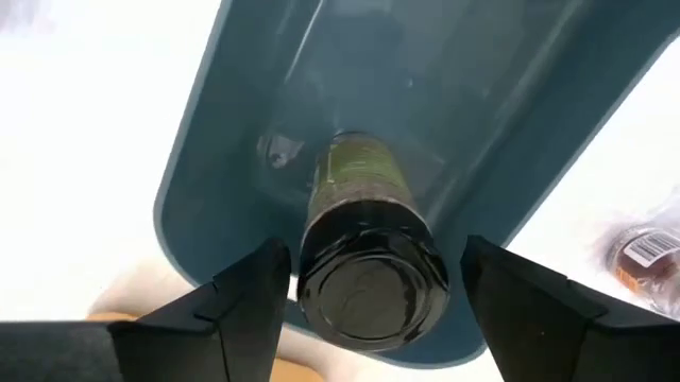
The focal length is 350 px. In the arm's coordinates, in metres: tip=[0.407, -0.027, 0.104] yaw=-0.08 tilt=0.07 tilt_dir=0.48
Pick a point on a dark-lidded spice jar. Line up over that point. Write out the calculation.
Dark-lidded spice jar: at (372, 276)
Going straight down, the gripper lands at: (374, 254)
Offset right in the image ~ -0.003 m
Offset up in the image ~ 0.005 m (measured parallel to the ground, though from here the point appears below the landing spot)
Image right, in the arm's axes = (cos(yaw), sin(yaw)) = (cos(-0.08), sin(-0.08)) = (0.997, -0.080)
Image up, in the arm's axes = (-sin(yaw), cos(yaw)) = (0.080, 0.997)
Move = offset right * image right + offset up * image up = -0.003 * (0.997, -0.080) + 0.005 * (0.080, 0.997) = (-0.003, 0.005) m
Goal = tip + move = (0.407, -0.027) + (-0.003, 0.005) = (0.404, -0.022) m
Distance to move = sqrt((-0.003)**2 + 0.005**2) = 0.006 m
Lined up already (within 0.02 m)? 0.006 < 0.02, so yes
